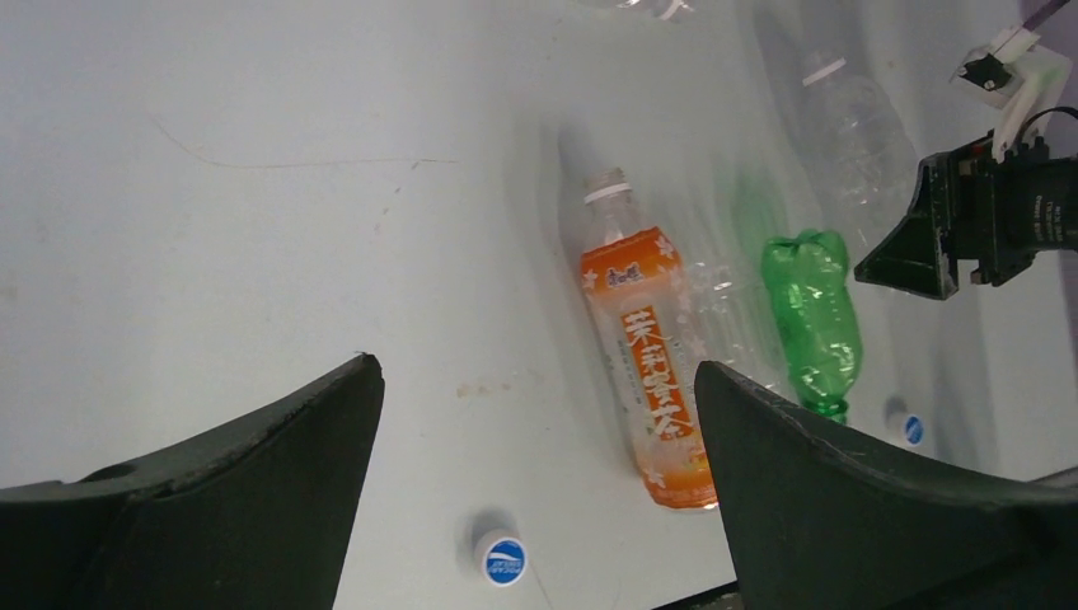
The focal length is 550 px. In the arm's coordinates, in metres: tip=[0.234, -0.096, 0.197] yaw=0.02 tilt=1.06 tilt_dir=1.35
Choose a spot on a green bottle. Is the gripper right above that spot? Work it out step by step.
Green bottle: pixel (806, 261)
Spot straight below the gripper: (409, 372)
Offset right in the picture ≈ 0.269 m
Offset up in the picture ≈ 0.080 m
Picture right, in the arm's axes = (cos(yaw), sin(yaw)) = (cos(0.02), sin(0.02)) = (1.000, 0.020)
Picture up, in the arm's axes = (-sin(yaw), cos(yaw)) = (-0.020, 1.000)
Move = offset right × picture right + offset up × picture up = 0.269 × (1.000, 0.020) + 0.080 × (-0.020, 1.000) = (0.267, 0.085) m
Target = tip + move = (0.234, -0.096) + (0.267, 0.085) = (0.501, -0.011) m
Distance to move = √(0.267² + 0.085²) = 0.280 m
Lined up (within 0.02 m)? 0.280 ≥ 0.02, so no
